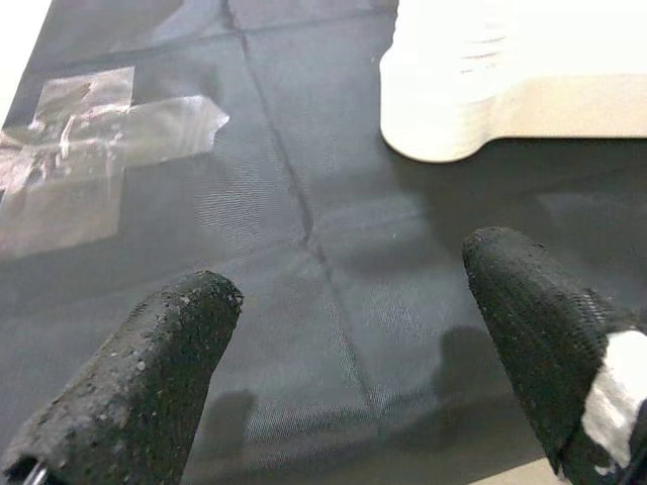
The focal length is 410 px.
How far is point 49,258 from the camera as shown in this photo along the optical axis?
17.9 centimetres

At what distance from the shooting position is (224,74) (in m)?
0.26

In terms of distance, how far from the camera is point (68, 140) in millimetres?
223

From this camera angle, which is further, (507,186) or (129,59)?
(129,59)

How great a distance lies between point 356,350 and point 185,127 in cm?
15.5

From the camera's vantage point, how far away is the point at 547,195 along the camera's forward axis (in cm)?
18.2

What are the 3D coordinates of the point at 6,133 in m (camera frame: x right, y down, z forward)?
(-0.184, -0.065, 0.233)

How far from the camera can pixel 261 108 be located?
9.19 inches

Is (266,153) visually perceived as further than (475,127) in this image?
Yes

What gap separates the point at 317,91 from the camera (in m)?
0.24

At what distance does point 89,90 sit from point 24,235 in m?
0.11

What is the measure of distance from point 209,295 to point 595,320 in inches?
2.77

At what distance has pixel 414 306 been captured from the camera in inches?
6.13

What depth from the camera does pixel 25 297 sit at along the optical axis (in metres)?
0.17

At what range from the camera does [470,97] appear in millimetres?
162

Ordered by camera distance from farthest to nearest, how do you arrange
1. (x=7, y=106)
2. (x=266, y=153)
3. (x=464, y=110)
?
1. (x=7, y=106)
2. (x=266, y=153)
3. (x=464, y=110)

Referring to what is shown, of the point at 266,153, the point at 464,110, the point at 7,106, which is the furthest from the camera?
the point at 7,106

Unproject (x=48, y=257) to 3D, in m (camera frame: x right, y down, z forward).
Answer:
(-0.124, 0.004, 0.180)

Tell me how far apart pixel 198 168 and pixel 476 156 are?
0.14 metres

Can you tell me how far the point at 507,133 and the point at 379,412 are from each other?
142mm

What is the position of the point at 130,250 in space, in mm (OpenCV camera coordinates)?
(-87, 1, 179)

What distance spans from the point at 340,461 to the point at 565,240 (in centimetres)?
12.3

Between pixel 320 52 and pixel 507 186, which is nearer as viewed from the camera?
pixel 507 186
